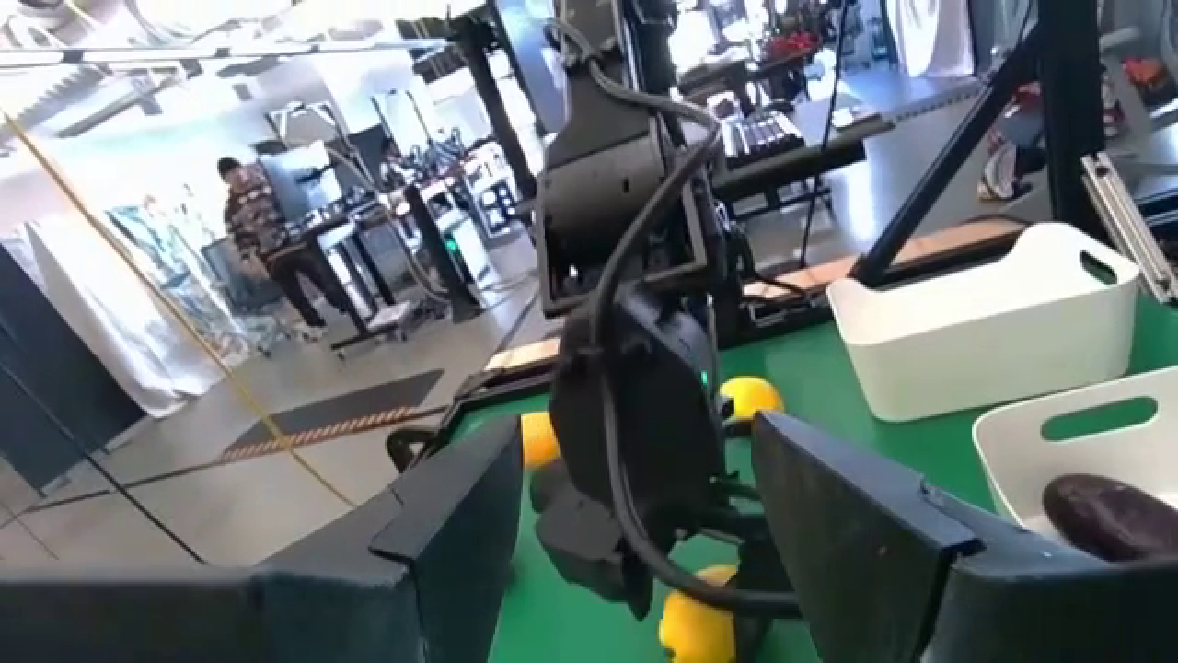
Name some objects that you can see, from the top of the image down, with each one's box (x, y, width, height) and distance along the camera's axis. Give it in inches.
1. black keyboard: [723, 112, 81, 57], 51.0 in
2. white plastic basket: [828, 223, 311, 199], 15.9 in
3. white plastic basket: [974, 368, 204, 168], 13.2 in
4. black floor mat: [221, 370, 221, 90], 130.4 in
5. purple eggplant: [1042, 473, 136, 89], 11.7 in

